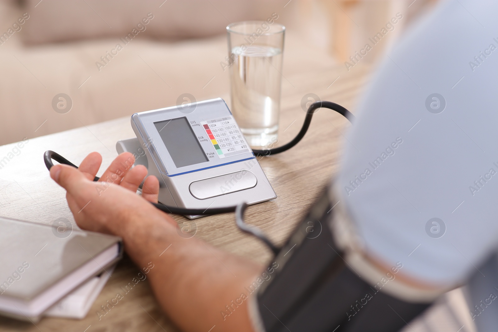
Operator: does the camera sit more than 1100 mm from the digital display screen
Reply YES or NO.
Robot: NO
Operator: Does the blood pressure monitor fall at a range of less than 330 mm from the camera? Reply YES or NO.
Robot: NO
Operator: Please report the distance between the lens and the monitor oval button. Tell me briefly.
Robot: Around 593 mm.
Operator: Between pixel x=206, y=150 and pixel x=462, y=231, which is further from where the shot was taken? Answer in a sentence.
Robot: It would be pixel x=206, y=150.
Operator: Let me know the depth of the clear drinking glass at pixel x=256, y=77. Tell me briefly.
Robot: Close to 674 mm.
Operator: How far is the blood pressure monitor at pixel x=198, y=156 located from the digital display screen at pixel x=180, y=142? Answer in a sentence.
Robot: They're about 22 mm apart.
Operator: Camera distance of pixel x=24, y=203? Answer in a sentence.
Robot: That's 592 mm.
